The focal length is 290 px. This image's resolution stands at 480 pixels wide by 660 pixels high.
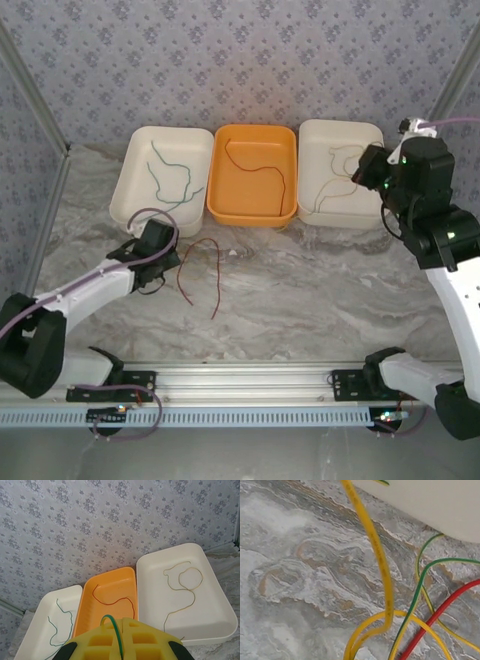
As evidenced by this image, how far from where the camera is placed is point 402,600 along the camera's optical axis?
165 mm

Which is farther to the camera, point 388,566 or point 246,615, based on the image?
point 388,566

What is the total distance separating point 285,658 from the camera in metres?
0.145

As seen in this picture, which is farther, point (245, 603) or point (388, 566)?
point (388, 566)

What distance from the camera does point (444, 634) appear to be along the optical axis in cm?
16.9

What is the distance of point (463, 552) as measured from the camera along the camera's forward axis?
0.179 meters

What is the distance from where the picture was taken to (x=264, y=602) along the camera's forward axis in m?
0.146

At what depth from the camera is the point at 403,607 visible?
16.5 cm

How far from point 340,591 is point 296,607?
0.025 meters

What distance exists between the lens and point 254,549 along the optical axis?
0.148 m

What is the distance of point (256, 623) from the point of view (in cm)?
14.4

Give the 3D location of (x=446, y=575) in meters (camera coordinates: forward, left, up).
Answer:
(0.174, -0.051, -0.003)

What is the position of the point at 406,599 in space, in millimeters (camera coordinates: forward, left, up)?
(166, -26, -17)

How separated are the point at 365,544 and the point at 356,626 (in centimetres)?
4.5

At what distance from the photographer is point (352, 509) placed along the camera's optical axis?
0.541 ft

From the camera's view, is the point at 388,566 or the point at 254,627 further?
the point at 388,566

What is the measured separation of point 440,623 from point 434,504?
0.229 feet

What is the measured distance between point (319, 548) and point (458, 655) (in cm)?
9.9

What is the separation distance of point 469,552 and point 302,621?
0.107 m

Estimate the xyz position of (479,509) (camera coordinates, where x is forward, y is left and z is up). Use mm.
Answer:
(123, -49, 25)

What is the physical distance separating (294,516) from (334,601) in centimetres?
5.0
